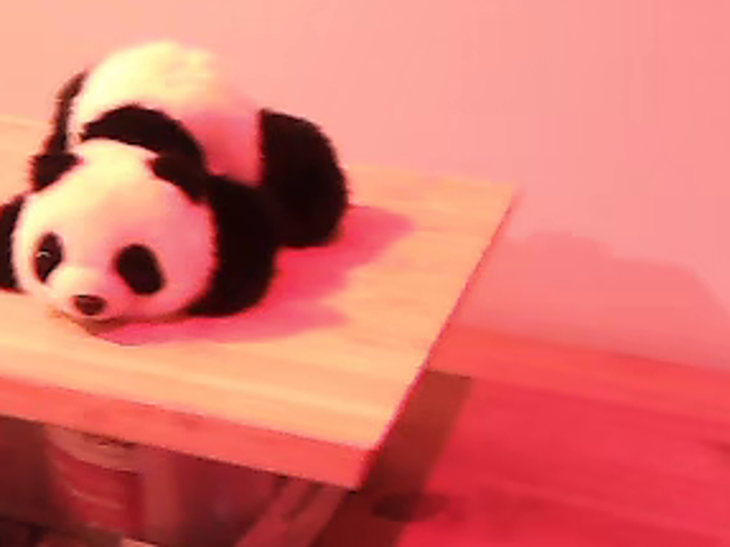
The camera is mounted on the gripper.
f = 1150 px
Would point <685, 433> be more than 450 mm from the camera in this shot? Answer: Yes.
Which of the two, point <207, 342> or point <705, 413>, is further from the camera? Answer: Point <705, 413>.
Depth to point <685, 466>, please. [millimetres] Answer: Approximately 637 mm.
